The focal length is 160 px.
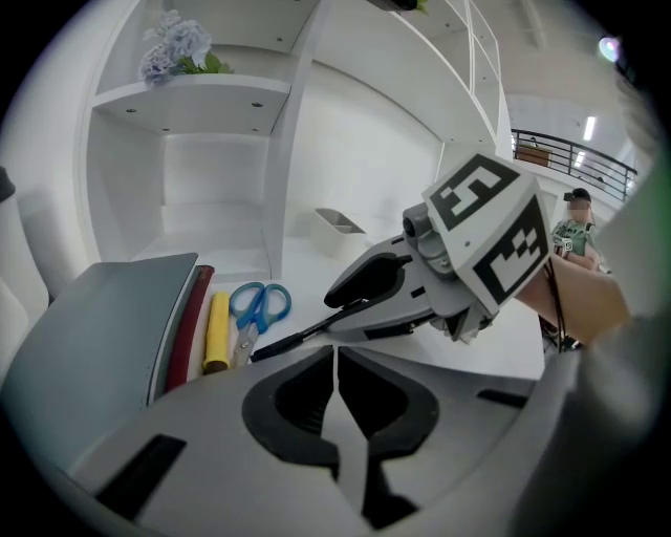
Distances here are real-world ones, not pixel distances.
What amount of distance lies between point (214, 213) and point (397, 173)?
605 mm

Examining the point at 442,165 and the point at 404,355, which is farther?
the point at 442,165

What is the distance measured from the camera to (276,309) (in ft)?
0.583

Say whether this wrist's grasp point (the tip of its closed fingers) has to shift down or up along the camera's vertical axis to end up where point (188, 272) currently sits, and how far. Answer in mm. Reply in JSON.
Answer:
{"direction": "up", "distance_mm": 50}

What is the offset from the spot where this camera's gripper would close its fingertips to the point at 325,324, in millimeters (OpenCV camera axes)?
(-17, 2, 41)

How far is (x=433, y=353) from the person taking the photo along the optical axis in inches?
6.14

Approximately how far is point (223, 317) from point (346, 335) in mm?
118

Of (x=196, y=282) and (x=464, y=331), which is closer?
(x=464, y=331)

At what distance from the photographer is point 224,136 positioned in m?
0.256

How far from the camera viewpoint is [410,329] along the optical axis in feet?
0.393

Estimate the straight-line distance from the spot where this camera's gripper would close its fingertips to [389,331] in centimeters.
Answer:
3.9

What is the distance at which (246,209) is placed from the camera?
35.7 cm

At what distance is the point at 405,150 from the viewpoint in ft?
1.571

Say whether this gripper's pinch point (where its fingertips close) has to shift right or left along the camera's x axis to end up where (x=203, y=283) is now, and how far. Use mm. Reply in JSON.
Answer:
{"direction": "left", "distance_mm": 127}

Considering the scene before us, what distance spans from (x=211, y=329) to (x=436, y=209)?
0.662ft

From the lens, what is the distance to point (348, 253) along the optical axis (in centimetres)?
34.6

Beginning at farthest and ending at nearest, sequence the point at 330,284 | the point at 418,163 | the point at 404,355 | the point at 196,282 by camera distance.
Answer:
the point at 418,163 → the point at 330,284 → the point at 404,355 → the point at 196,282

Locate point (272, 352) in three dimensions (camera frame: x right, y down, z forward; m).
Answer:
(-0.054, 0.072, 0.121)

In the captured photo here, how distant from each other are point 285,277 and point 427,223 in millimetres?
205

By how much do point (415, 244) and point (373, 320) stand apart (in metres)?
0.072

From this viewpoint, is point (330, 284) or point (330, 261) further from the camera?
point (330, 261)

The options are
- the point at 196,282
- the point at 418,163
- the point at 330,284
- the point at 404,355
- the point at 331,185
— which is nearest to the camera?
the point at 196,282

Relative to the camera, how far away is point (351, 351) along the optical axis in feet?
0.327

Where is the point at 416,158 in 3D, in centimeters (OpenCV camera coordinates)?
(32.7, -44.1, 51.8)

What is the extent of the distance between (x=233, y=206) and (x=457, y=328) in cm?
46.4

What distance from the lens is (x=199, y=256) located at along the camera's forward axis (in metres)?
0.221

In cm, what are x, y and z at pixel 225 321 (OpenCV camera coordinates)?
(-10.3, 5.0, 12.8)
